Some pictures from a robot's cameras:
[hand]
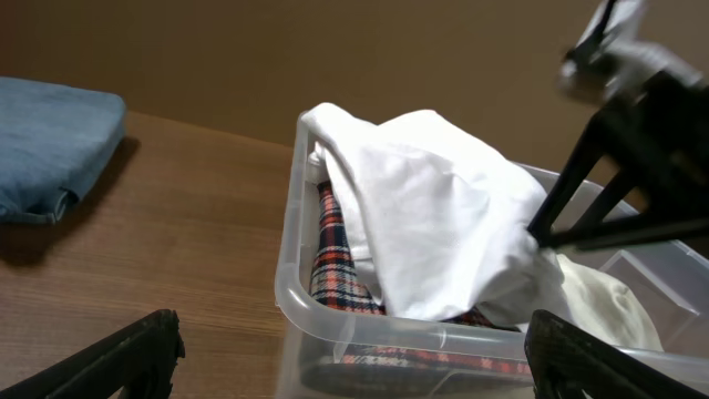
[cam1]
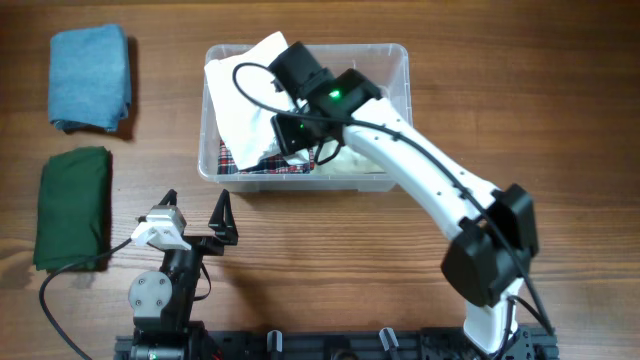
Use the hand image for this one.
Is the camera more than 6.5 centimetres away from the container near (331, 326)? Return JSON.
{"result": true}
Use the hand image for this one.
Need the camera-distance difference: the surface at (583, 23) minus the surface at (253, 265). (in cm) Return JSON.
{"result_cm": 19.1}
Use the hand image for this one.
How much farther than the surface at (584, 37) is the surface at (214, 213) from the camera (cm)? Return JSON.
{"result_cm": 17.4}
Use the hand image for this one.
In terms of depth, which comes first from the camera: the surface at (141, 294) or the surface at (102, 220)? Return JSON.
{"result": "surface at (141, 294)"}
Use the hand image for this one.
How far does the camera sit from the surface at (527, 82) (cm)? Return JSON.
{"result_cm": 58.3}
